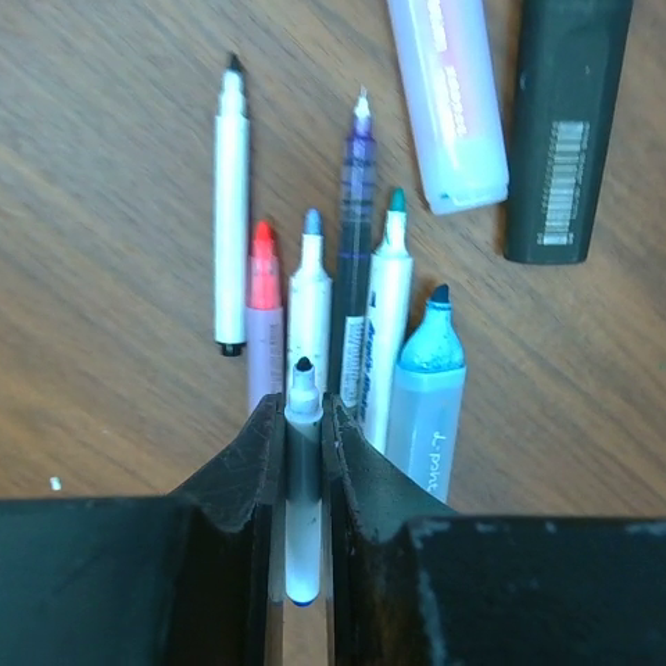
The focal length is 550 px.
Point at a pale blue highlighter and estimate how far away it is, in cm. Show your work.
Location: (426, 389)
Edge pixels: (393, 386), (461, 396)
Size in the image = sqrt((461 - 393)^2 + (396 - 386)^2) = 69 px
Actual size ≈ 2.1 cm
Distance from the camera = focal length * actual size / size in the image = 550 * 2.1 / 69 = 16.7 cm
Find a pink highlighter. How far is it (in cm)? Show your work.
Location: (265, 319)
Edge pixels: (247, 316), (282, 315)
Size in the image = sqrt((282 - 247)^2 + (316 - 315)^2) = 35 px
Actual size ≈ 1.1 cm
Distance from the camera = focal length * actual size / size in the image = 550 * 1.1 / 35 = 17.3 cm
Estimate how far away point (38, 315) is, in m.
0.18
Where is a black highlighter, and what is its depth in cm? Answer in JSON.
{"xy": [565, 125], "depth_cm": 14.3}
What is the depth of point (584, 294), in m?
0.17
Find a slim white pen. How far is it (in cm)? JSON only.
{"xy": [301, 400], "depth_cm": 12.3}
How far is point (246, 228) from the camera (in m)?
0.16
